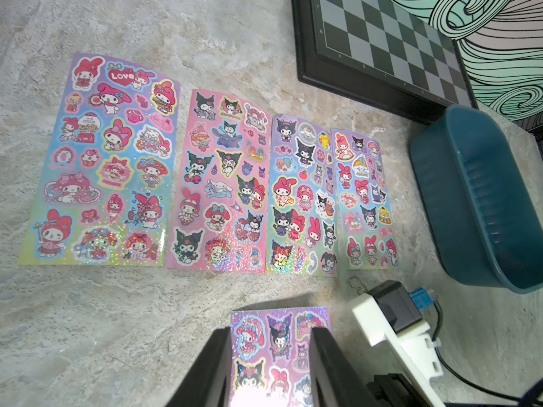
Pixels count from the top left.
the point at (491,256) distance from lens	0.270 metres
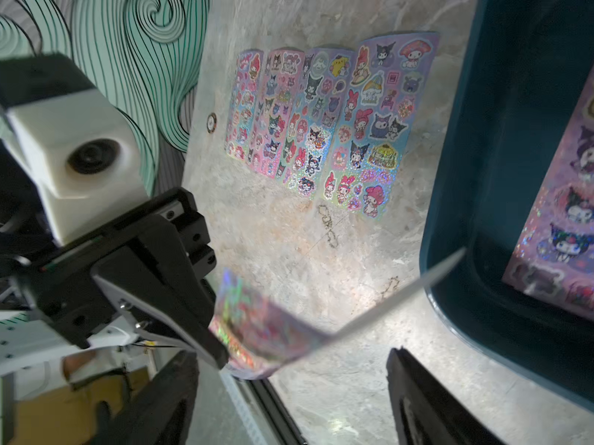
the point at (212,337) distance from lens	0.131 metres
